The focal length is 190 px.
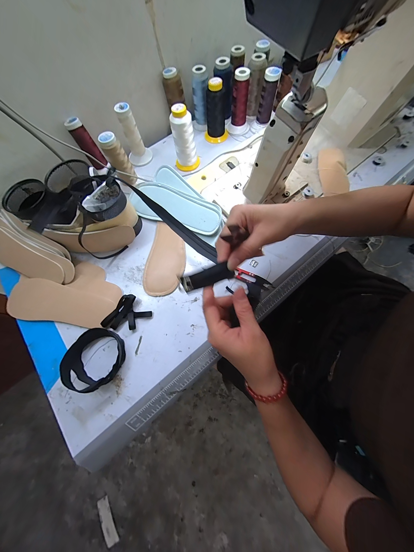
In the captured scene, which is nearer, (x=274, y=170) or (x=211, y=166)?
(x=274, y=170)

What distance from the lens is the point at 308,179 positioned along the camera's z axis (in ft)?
1.410

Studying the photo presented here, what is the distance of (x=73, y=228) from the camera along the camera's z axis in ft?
1.120

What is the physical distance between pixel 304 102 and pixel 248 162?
0.202 metres

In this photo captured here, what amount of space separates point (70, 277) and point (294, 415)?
1.509ft

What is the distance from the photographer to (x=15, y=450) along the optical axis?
904mm

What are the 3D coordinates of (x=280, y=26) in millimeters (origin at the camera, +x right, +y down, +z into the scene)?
(64, -216, 161)

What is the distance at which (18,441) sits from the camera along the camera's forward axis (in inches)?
36.41

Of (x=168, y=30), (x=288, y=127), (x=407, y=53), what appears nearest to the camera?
(x=288, y=127)

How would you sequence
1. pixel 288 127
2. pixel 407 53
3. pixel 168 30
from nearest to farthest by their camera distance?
pixel 288 127 < pixel 407 53 < pixel 168 30

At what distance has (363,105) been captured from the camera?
0.386 metres

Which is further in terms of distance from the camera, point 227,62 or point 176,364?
point 227,62

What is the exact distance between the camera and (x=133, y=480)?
836 millimetres

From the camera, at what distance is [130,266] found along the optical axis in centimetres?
39.3

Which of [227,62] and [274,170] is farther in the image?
[227,62]

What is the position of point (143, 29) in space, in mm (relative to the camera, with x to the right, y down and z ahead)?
(-131, -505, 381)

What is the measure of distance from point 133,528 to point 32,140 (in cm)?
136.1

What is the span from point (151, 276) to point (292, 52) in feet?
1.146

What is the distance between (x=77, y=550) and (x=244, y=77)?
166.5cm

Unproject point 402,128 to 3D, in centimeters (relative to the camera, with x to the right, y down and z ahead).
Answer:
(50.1, -37.9, 47.7)

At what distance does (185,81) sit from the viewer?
449 mm

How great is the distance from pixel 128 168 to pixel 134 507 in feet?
4.248

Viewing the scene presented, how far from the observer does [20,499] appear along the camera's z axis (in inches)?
31.95
